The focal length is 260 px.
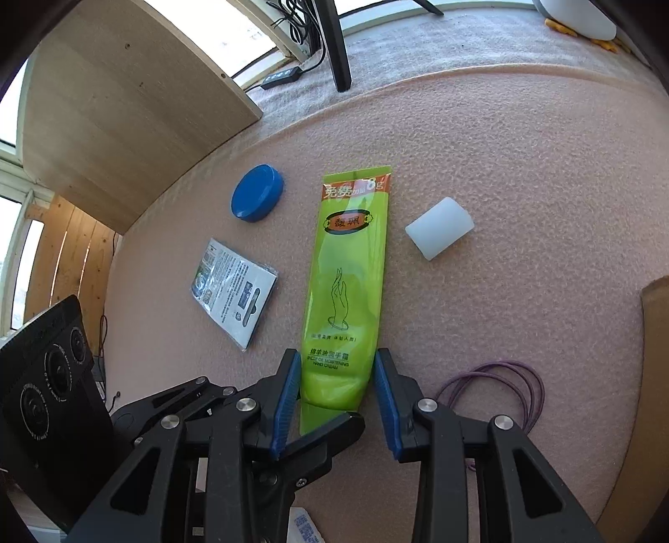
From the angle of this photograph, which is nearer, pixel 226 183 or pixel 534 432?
pixel 534 432

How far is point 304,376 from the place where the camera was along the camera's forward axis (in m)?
0.122

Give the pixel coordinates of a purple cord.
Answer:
[502, 389]

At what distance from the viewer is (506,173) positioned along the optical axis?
0.351 ft

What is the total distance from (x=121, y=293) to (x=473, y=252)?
0.592 metres

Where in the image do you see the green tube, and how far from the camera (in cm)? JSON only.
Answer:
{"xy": [349, 288], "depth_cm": 12.6}

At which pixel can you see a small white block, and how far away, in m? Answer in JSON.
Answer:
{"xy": [439, 228], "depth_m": 0.111}

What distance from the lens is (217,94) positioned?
0.204 m

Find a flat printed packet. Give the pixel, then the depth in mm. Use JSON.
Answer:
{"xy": [234, 293], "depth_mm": 181}

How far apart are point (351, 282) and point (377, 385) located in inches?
1.99

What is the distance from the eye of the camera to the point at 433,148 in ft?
0.432

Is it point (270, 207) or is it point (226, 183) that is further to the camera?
point (226, 183)

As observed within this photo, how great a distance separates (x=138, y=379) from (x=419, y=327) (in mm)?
394

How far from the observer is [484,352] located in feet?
0.331

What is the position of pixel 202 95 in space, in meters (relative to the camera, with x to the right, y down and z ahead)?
(-0.153, -0.222, 0.202)

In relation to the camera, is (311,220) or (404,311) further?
(311,220)

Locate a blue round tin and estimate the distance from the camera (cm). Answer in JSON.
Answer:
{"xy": [257, 193], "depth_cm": 18.4}

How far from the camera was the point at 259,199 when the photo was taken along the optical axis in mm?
182

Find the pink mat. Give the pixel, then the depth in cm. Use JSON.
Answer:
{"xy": [523, 167], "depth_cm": 10.2}

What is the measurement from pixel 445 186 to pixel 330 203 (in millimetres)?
67

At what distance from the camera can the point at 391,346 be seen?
0.407ft

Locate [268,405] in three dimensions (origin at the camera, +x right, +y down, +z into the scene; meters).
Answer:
(-0.023, 0.039, 0.080)

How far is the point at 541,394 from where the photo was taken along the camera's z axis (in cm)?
8.1
